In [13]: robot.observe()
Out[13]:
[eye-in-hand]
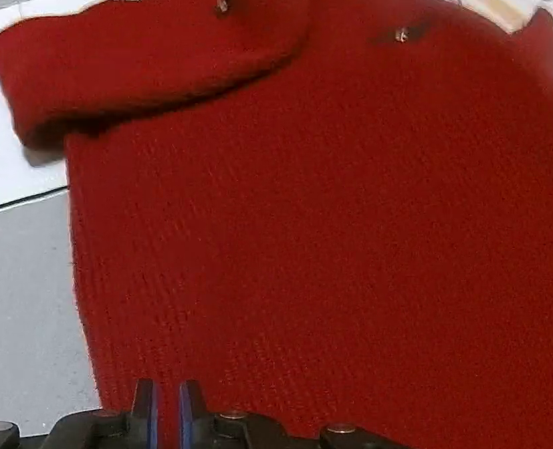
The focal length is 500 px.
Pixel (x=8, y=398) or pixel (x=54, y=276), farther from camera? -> Farther: pixel (x=54, y=276)
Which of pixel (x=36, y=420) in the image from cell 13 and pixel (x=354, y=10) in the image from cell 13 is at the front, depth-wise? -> Pixel (x=36, y=420) in the image from cell 13 sits closer.
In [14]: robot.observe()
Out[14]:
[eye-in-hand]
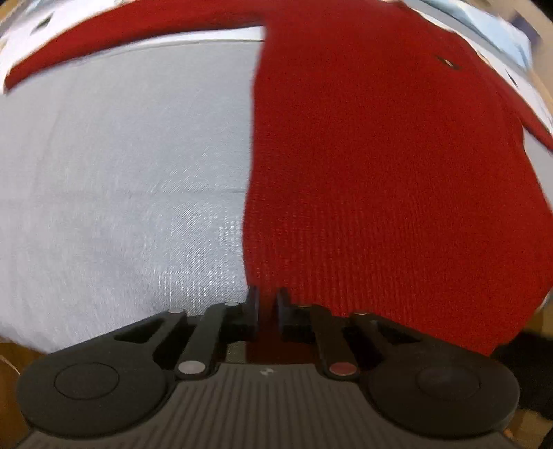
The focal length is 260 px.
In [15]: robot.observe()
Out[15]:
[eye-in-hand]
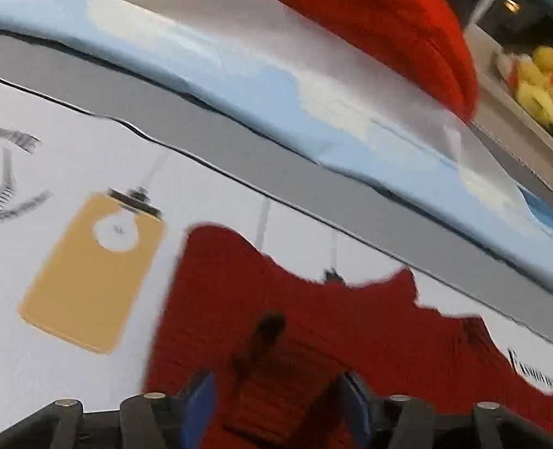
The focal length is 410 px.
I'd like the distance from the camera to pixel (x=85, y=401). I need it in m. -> I'd estimate 0.175 m.
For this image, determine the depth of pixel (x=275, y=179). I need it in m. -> About 0.390 m from the camera.
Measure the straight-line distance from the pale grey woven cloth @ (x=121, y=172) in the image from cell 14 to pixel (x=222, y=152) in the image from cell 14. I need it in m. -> About 0.088 m, straight-line.
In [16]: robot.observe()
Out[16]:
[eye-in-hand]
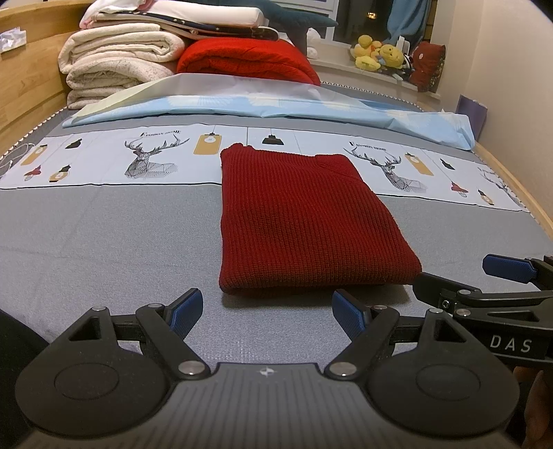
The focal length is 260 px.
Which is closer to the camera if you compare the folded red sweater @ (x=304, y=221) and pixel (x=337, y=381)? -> That's pixel (x=337, y=381).
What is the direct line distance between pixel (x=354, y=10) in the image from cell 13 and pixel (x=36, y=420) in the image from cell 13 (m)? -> Roughly 0.446 m in a straight line.
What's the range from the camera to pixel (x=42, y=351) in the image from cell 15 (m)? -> Somewhere near 0.181 m.
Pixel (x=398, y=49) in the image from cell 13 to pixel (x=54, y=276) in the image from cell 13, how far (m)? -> Best guess: 0.343 m.
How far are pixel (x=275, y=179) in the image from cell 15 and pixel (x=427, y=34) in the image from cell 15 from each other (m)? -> Just about 0.339 m.
